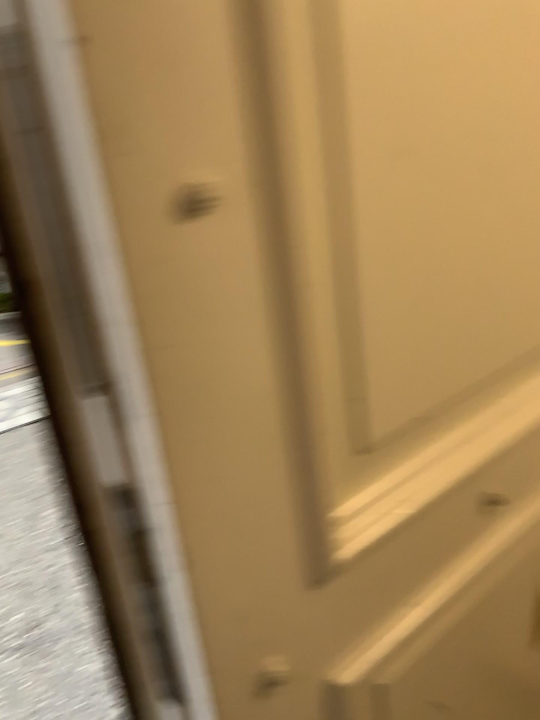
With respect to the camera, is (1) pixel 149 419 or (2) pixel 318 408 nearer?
(1) pixel 149 419

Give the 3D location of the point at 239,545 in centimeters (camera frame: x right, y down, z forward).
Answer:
(-2, 15, 48)

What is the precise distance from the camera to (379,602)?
2.20 ft

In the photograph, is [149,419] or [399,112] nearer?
[149,419]

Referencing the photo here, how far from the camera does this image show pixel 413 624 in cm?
67

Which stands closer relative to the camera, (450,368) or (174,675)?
(174,675)

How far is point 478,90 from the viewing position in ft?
1.76

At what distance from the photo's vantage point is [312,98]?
18.2 inches

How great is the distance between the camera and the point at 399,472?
2.12ft

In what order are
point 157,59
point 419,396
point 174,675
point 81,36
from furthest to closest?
point 419,396
point 174,675
point 157,59
point 81,36

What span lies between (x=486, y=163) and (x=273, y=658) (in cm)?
48

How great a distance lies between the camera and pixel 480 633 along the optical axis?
779 mm

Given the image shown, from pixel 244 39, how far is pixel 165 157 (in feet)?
0.48

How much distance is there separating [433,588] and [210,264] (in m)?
0.45

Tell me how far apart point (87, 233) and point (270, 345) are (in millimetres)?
148

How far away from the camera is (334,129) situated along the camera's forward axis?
50 cm

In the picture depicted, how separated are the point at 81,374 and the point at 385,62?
40 centimetres

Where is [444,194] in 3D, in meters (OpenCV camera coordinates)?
(0.17, -0.15, 0.57)

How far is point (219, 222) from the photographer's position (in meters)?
0.41

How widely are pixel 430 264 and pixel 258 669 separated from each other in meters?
0.41

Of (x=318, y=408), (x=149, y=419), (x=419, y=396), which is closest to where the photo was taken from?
(x=149, y=419)

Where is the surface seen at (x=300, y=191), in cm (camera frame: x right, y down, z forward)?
(3, -13, 47)

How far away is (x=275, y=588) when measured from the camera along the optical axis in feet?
1.67
